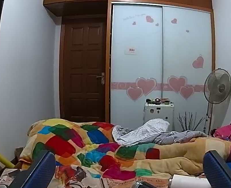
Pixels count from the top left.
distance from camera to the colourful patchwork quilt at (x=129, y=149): 1.04 metres.
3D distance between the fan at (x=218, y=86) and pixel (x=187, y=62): 0.65 metres.
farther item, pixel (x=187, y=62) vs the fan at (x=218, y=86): Pixel (x=187, y=62).
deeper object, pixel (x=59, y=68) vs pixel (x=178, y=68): Pixel (x=59, y=68).
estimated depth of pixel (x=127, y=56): 2.38 metres.
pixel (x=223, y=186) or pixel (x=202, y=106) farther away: Pixel (x=202, y=106).
